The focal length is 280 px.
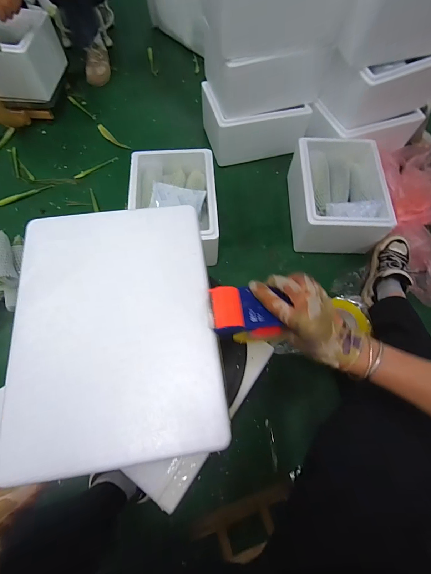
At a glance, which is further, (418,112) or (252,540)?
(418,112)

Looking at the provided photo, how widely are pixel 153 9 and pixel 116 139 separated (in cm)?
80.9

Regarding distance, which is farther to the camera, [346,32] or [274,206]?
[274,206]

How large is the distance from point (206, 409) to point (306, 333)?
5.95 inches

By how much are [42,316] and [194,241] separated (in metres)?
0.225

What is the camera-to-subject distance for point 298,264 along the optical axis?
0.921 metres

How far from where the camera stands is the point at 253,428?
0.747m

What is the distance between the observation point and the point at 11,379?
0.333 metres

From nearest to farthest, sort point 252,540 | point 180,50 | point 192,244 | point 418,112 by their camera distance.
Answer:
1. point 192,244
2. point 252,540
3. point 418,112
4. point 180,50

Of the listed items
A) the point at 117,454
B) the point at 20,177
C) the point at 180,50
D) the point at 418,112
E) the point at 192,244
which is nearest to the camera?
the point at 117,454

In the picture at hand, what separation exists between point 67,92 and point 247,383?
1477 mm

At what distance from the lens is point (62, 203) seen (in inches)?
40.85

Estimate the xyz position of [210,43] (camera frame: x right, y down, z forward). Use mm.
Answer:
(-16, -761, 863)

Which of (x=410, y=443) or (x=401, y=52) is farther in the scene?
(x=401, y=52)

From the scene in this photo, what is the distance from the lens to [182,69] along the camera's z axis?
4.350ft

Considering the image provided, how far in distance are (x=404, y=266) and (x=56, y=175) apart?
1.255 meters

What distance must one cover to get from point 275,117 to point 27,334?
3.406 feet

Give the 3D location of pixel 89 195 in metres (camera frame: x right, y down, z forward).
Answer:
(-0.483, -0.351, 1.056)

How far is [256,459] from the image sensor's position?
2.327ft

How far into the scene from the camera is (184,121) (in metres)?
1.199

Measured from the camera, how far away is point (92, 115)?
3.948 feet

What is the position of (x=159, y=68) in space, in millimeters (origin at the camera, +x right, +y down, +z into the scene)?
(-272, -1063, 1346)

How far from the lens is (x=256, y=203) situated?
1.072 m
